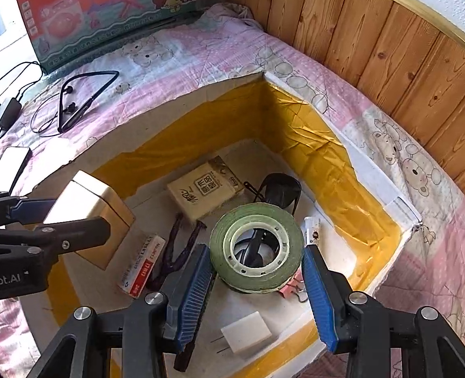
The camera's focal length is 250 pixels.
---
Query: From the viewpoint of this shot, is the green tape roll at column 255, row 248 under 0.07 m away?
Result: no
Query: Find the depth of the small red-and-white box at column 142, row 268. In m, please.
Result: approx. 0.210 m
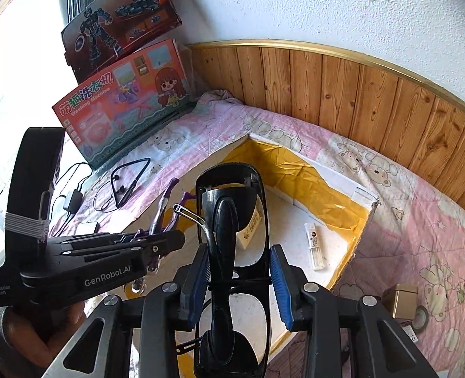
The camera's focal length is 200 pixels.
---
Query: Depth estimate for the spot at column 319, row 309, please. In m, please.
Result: approx. 0.060 m
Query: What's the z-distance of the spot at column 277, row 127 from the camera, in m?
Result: approx. 0.473 m
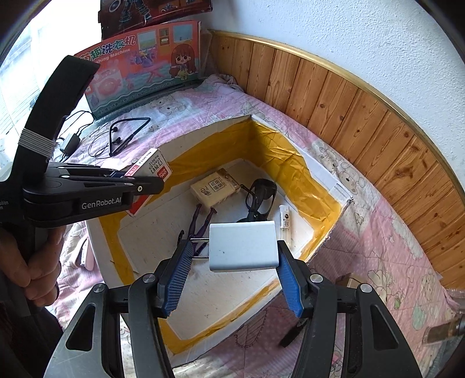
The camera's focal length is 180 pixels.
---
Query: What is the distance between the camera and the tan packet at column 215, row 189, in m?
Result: approx. 0.291 m
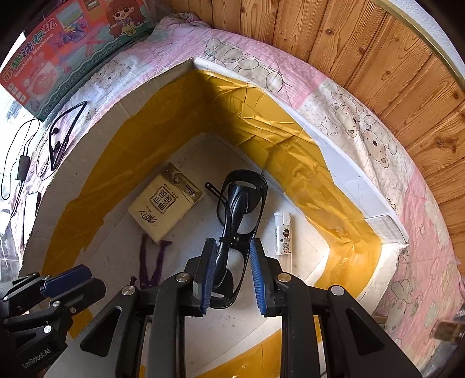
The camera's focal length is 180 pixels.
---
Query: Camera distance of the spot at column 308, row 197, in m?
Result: approx. 0.158 m
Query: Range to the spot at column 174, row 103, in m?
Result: approx. 0.145 m
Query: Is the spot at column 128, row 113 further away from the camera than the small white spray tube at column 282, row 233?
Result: no
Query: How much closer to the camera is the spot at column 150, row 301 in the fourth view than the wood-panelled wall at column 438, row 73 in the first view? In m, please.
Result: 0.205 m
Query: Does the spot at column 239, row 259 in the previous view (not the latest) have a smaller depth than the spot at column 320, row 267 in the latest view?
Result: yes
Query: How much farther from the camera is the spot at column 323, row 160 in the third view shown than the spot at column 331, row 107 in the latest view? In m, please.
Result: 0.220 m
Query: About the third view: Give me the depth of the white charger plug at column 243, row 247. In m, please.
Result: approx. 0.104 m
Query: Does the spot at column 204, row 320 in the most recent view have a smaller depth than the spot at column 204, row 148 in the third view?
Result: yes
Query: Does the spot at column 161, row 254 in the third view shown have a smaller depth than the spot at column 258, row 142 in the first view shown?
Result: yes
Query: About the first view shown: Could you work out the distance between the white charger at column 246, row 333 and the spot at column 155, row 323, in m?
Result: approx. 0.172 m
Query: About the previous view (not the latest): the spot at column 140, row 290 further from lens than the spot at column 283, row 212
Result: no
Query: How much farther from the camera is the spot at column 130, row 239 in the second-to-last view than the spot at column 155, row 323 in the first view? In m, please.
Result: 0.167 m
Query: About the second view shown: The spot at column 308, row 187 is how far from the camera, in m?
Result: approx. 0.280 m
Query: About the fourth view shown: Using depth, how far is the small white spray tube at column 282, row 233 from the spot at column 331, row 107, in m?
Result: approx. 0.211 m
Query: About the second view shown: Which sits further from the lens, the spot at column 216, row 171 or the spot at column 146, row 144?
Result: the spot at column 146, row 144
